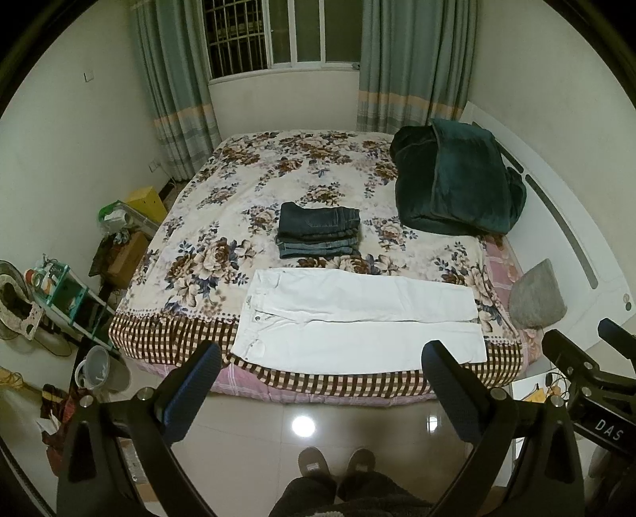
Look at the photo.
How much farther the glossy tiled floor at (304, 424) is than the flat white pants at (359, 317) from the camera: 17 cm.
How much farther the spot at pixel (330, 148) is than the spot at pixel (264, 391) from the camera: 78 cm.
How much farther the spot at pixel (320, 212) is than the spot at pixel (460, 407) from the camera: 85 cm.
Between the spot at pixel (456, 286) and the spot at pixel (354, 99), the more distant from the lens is the spot at pixel (354, 99).
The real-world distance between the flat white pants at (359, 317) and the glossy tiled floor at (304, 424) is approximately 61 cm.
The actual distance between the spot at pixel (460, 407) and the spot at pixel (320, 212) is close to 89 cm.
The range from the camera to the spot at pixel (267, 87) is 158 cm.
